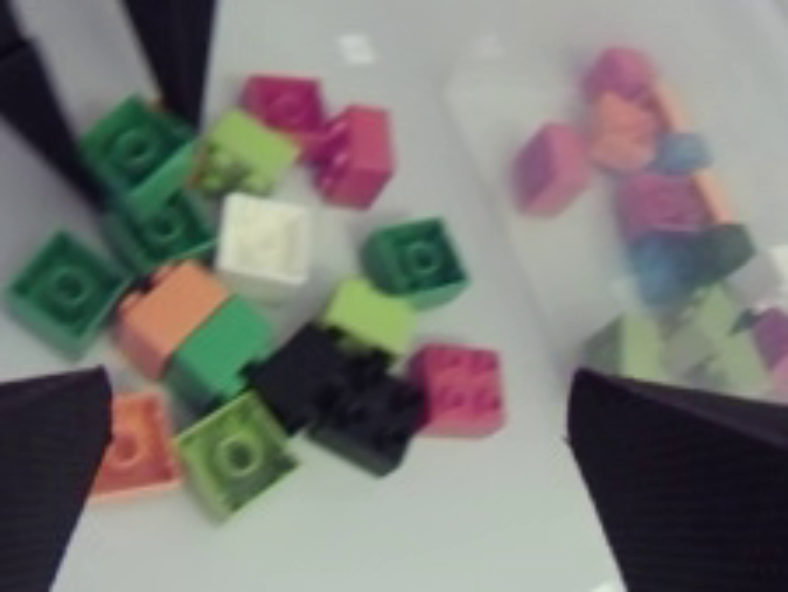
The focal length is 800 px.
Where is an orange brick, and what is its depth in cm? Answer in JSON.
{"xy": [166, 310], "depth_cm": 25.2}
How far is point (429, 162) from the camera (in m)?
0.373
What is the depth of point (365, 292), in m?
0.283
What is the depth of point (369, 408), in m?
0.271
